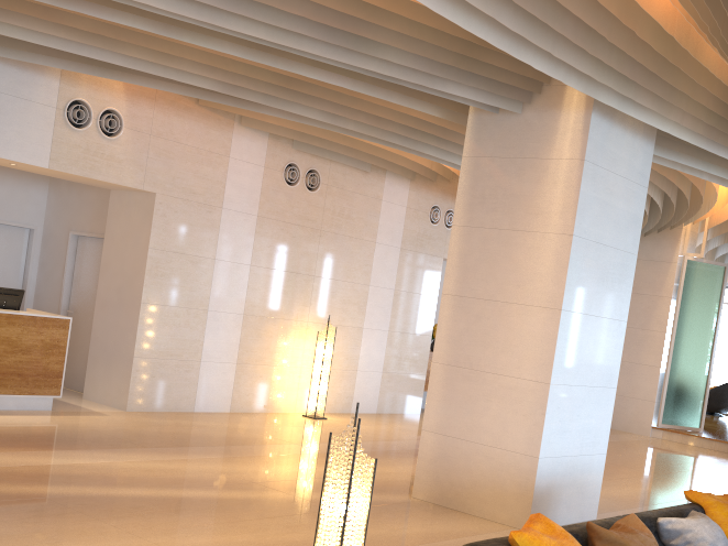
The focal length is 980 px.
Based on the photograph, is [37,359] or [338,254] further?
[338,254]

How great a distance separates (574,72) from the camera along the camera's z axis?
23.9 ft

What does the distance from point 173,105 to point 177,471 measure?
4.99 metres

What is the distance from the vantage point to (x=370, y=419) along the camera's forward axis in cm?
1418

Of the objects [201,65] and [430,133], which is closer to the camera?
[201,65]

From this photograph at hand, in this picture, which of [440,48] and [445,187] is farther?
[445,187]

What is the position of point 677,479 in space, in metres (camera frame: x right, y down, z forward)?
(4.11, 2.69, 12.39)

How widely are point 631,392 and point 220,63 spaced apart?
11.4 meters

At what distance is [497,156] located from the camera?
861cm

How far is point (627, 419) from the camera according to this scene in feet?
58.7

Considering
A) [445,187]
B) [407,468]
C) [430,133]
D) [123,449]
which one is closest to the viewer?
[123,449]

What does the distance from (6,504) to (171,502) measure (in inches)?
46.9

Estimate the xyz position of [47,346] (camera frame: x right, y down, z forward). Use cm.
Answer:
(-343, 81, 1084)

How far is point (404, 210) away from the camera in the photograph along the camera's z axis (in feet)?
49.9

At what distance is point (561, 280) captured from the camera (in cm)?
804

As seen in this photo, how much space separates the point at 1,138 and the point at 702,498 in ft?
25.0

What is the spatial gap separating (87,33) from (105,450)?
373cm

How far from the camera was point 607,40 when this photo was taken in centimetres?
709

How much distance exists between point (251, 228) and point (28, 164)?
3.14 meters

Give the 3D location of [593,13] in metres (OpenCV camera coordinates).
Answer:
(1.54, -1.73, 6.61)

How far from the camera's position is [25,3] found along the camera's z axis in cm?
856

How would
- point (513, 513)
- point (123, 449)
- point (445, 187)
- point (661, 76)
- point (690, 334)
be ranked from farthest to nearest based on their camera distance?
point (690, 334), point (445, 187), point (123, 449), point (513, 513), point (661, 76)

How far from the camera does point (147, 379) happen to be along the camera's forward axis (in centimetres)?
1186
